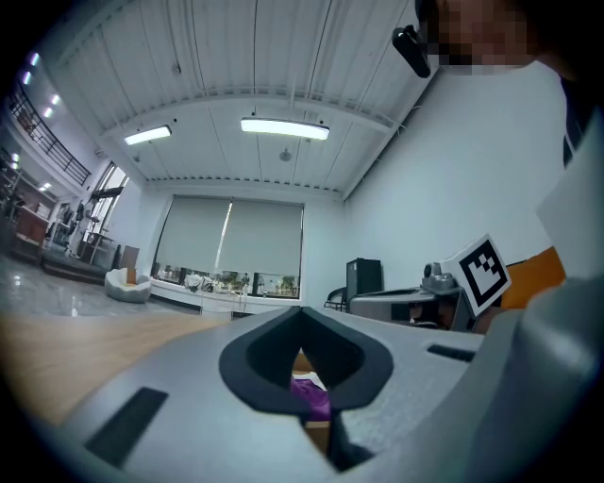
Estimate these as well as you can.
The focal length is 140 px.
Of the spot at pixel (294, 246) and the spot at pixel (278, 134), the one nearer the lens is the spot at pixel (278, 134).
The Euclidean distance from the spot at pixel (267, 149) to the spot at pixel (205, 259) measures 2.61 meters.
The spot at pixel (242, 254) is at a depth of 2.93 meters.
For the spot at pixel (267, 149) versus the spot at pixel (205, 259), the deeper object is the spot at pixel (205, 259).
